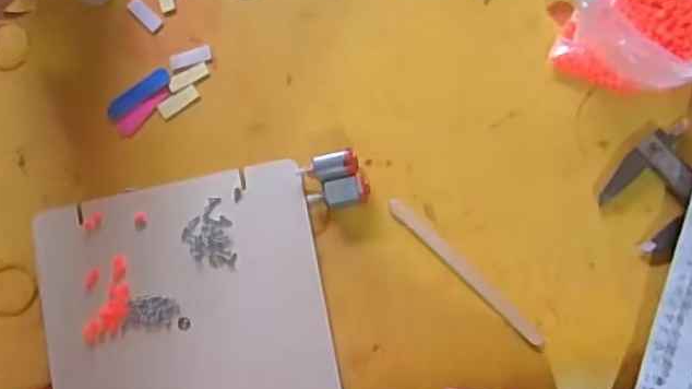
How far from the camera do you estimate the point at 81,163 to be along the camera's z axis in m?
0.443

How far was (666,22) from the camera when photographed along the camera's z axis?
1.370 ft

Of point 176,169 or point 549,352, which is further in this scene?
point 176,169

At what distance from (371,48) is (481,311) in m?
0.181

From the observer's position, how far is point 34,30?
46.5 cm

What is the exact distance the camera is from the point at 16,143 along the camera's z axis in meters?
0.451

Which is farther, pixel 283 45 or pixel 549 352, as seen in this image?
pixel 283 45

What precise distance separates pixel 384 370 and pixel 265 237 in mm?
109

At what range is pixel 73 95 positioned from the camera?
1.487 ft

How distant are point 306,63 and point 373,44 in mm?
46

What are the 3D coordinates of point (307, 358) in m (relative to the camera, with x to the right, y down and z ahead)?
(-0.024, 0.100, 0.401)

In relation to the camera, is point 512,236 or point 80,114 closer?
point 512,236

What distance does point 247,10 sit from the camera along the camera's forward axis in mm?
454

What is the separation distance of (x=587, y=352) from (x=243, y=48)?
0.946 ft

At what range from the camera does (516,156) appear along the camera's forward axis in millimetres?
419

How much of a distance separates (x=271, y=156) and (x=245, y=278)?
3.11 inches

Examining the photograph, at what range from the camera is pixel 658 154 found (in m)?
0.405

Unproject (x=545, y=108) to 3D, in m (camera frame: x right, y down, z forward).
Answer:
(0.123, -0.053, 0.422)

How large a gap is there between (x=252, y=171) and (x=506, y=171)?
0.521 ft

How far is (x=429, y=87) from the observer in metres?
0.432

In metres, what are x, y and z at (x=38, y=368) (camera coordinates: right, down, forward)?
(-0.198, 0.112, 0.420)
